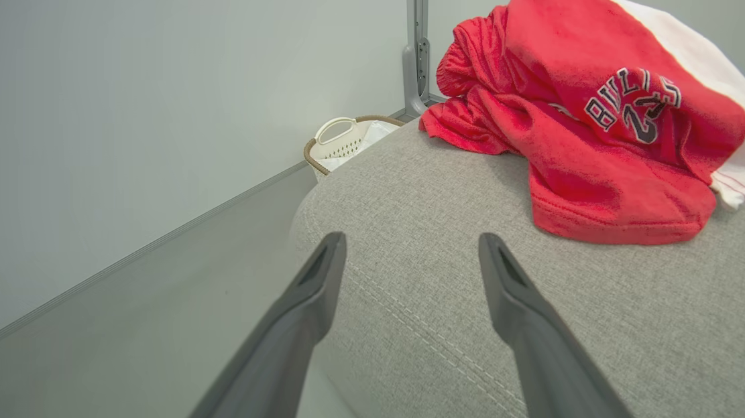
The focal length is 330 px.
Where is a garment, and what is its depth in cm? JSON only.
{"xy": [597, 128], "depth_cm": 20.2}
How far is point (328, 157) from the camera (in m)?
0.753
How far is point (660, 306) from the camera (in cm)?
17.1
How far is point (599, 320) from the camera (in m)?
0.172
